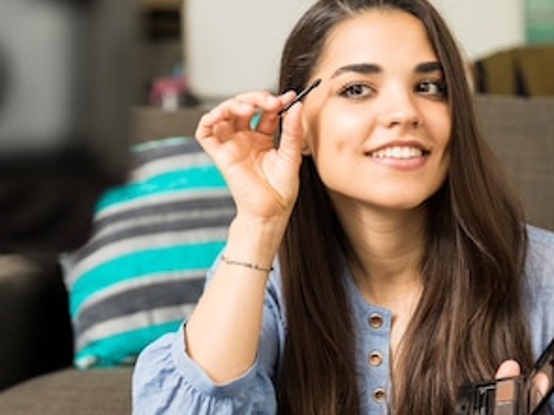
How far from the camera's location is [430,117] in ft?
4.19

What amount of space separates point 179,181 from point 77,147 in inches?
67.0

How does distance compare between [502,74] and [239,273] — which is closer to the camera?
[239,273]

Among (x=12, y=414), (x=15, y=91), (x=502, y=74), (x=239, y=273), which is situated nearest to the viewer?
(x=15, y=91)

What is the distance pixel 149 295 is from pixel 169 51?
15.3 feet

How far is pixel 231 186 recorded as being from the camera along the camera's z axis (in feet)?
3.84

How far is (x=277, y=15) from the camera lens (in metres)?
5.64

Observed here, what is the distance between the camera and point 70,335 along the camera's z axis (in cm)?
216

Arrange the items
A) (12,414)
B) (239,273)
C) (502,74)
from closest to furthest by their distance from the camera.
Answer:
1. (239,273)
2. (12,414)
3. (502,74)

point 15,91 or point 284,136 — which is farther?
point 284,136

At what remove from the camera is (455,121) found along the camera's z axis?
4.20ft

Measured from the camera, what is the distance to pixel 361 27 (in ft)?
4.33

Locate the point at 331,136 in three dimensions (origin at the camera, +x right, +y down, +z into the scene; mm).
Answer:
(55, -72, 1283)

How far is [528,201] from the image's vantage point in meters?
2.11

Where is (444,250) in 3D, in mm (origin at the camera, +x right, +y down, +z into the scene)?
(172, 45, 1314)

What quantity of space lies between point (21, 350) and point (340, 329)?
0.85 m

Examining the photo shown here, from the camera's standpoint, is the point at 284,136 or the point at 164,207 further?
the point at 164,207

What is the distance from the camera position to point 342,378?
1.30 meters

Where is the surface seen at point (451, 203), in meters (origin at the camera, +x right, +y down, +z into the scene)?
(0.18, 0.00, 1.30)

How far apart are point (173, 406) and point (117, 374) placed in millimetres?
710

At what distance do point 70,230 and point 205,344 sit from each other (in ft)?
2.57

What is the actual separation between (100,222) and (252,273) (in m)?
0.93

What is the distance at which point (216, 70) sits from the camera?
570 cm
